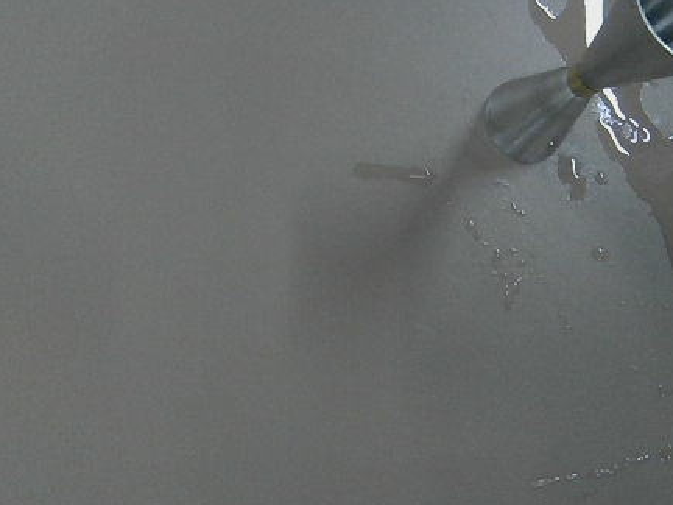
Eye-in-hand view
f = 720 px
depth from camera for the spot at (139, 275)
(Unit: cm) A rough figure will do.
About 28 cm

depth from camera for the spot at (189, 306)
(Unit: cm) A rough figure will do.
About 28 cm

depth from camera for the spot at (667, 111)
(Unit: cm) A rough figure will do.
About 36 cm

